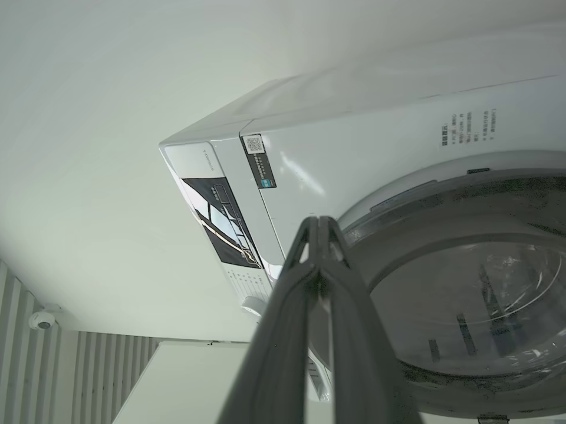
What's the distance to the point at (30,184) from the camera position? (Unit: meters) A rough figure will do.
The camera is 1.40 meters from the point at (30,184).
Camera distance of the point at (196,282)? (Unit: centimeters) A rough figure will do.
About 149 centimeters from the camera.
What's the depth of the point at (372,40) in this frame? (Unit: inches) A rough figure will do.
Maybe 29 inches.
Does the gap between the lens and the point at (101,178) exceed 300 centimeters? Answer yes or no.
no
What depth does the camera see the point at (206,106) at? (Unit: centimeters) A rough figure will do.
Estimated at 97 centimeters.
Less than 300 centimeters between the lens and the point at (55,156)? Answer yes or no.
yes
